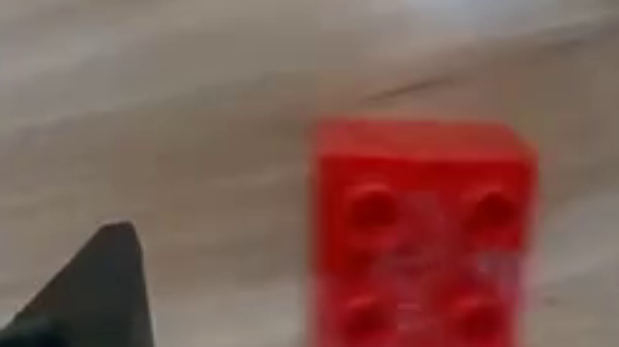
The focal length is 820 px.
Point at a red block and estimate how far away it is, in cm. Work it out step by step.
Pixel: (423, 235)
Edge pixels: (310, 237), (529, 237)
Size in pixels = 529 - 310 = 219 px
True size: about 3.1 cm
Depth = focal length * true size / size in pixels = 820 * 3.1 / 219 = 11.6 cm
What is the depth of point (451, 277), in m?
0.117
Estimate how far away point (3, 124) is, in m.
0.124
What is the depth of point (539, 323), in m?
0.151
